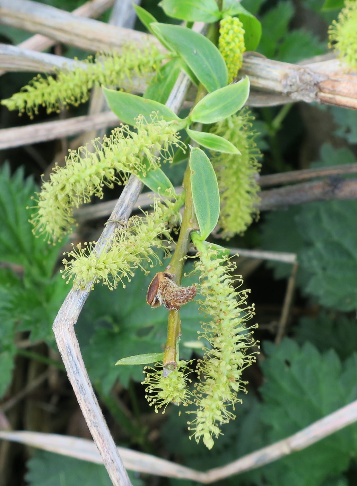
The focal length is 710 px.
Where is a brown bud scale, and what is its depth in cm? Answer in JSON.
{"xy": [168, 292], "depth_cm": 14.6}
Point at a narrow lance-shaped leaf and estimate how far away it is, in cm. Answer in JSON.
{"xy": [204, 192], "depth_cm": 15.8}
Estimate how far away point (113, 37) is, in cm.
21.3
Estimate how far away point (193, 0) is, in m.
0.18
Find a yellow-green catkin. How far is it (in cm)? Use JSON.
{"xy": [222, 346], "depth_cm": 14.4}
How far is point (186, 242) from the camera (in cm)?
15.9
